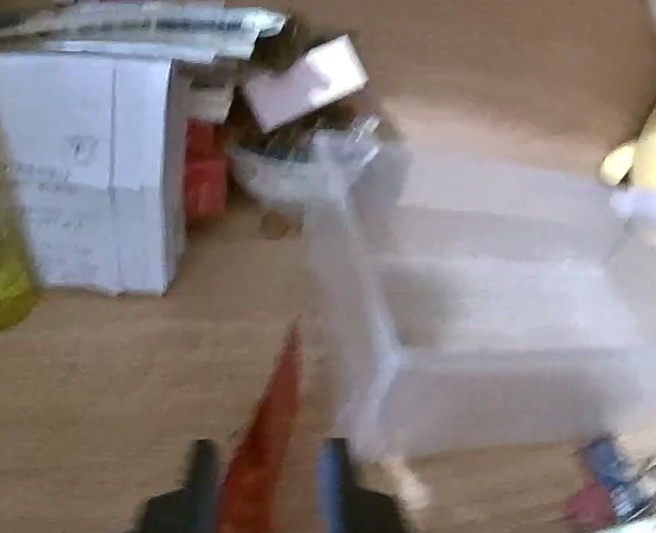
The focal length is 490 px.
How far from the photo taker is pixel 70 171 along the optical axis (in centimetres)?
20.7

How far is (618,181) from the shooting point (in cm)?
44.3

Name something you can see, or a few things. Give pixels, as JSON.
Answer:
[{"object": "flat red foil pouch", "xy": [254, 511]}]

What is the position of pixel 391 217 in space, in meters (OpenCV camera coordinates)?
(0.040, -0.031, 0.308)

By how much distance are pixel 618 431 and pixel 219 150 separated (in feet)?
0.93

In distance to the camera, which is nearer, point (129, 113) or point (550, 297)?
point (129, 113)

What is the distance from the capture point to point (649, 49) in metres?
0.38

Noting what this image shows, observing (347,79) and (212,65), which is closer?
(212,65)

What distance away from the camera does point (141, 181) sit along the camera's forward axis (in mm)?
211

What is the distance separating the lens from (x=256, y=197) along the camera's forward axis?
329mm

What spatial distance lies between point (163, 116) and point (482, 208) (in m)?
0.21

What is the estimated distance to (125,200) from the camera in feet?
0.71

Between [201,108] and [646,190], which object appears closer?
[201,108]

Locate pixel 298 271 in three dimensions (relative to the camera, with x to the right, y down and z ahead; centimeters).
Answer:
(-1.8, 0.3, 29.7)

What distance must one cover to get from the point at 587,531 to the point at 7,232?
32.5cm

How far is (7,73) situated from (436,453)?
0.850 feet

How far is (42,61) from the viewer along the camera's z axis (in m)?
0.17

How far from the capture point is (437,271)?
0.32 meters
